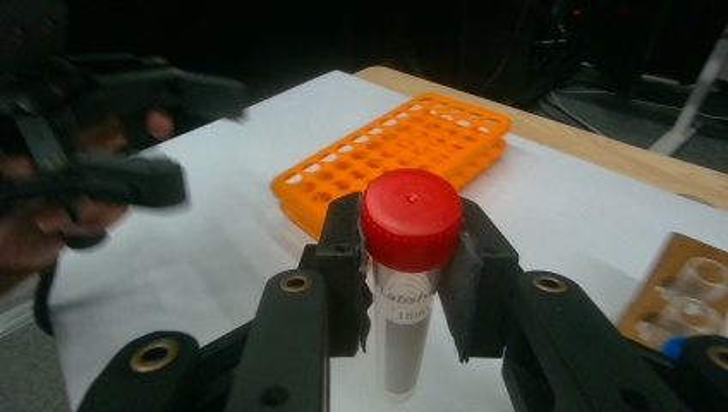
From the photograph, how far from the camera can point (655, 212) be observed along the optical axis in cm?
34.3

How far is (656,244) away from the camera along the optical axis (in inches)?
12.41

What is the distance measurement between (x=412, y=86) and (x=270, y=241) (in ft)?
1.309

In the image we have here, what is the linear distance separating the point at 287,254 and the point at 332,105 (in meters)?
0.302

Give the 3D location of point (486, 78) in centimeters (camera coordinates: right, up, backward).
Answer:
(52.8, 54.6, -159.4)

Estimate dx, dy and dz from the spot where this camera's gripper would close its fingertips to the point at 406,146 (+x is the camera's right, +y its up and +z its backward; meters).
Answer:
(0.035, 0.067, -0.272)

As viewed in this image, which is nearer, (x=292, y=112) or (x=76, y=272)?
(x=76, y=272)

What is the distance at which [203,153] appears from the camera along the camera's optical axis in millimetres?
503

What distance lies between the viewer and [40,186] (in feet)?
0.470

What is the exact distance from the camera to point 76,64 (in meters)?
0.207

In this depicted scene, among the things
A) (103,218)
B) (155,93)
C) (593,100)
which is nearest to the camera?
(155,93)

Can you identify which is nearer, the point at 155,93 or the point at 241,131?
the point at 155,93

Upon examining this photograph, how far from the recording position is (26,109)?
0.549 feet

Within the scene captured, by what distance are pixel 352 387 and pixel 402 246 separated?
20.7 cm

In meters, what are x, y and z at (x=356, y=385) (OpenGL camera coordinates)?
(-0.005, -0.122, -0.252)

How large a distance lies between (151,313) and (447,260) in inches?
12.19

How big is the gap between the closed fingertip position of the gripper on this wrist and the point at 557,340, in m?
0.062

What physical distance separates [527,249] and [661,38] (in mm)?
1919

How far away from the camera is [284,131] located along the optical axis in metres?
0.528

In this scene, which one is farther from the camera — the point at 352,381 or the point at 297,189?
the point at 297,189

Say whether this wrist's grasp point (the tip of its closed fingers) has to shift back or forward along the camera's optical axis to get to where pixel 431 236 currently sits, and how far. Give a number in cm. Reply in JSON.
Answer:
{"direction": "back", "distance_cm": 3.4}

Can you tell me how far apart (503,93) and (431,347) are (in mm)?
1573

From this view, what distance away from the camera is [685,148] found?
1.387 metres

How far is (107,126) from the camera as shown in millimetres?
210

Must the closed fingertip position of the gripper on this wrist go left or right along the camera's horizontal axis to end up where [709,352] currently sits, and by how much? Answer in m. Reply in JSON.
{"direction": "right", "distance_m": 0.045}

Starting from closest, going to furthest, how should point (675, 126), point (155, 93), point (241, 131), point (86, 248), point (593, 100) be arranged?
point (155, 93) → point (86, 248) → point (241, 131) → point (675, 126) → point (593, 100)

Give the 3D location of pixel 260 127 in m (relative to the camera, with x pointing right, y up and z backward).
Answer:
(-0.151, 0.113, -0.544)
